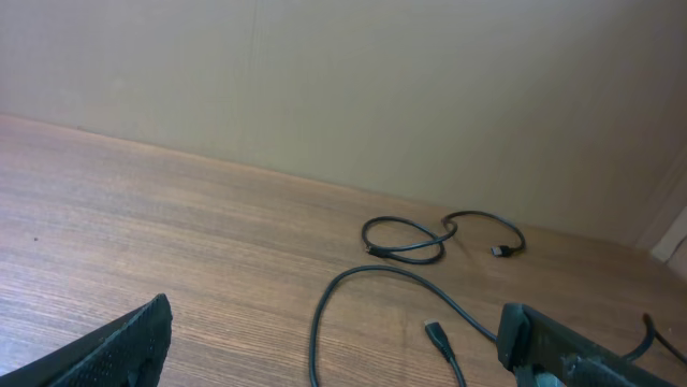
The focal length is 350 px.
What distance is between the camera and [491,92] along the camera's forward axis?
0.55m

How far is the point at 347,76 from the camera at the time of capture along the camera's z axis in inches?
22.28

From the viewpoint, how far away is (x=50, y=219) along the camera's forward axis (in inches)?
15.75

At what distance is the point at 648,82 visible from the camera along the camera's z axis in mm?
522

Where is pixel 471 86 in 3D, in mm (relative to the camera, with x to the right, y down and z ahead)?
(210, -168, 551)

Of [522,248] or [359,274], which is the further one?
[522,248]

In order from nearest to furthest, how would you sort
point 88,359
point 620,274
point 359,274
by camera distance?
1. point 88,359
2. point 359,274
3. point 620,274

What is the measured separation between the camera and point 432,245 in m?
0.51

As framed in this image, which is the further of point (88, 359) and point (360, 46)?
point (360, 46)

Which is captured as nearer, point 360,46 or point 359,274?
point 359,274

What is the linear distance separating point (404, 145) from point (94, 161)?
0.50m

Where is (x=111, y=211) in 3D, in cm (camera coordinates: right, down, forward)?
(-28.9, 2.4, 43.7)

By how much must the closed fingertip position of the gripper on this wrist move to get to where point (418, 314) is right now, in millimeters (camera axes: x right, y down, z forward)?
(84, 96, 279)

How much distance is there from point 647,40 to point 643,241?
13.76 inches

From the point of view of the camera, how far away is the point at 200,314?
0.32 meters

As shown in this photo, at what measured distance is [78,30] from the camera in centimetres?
57.9

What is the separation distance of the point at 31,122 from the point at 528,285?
2.898 ft

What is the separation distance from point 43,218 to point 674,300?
32.83 inches

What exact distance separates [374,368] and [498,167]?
43.3 cm

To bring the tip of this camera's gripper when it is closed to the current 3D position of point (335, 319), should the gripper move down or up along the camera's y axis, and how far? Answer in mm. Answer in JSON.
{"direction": "down", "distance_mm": 91}

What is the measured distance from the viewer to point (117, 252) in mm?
373

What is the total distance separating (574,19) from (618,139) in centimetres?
20.8

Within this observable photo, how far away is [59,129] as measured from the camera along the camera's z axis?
636 mm

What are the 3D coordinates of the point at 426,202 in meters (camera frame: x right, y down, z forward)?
(0.159, 0.018, 0.638)

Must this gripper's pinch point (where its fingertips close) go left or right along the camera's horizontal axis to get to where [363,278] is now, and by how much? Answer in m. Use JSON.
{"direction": "right", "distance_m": 0.028}

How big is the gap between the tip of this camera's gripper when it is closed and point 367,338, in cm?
26.1

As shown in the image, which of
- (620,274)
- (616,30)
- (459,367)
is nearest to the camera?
(459,367)
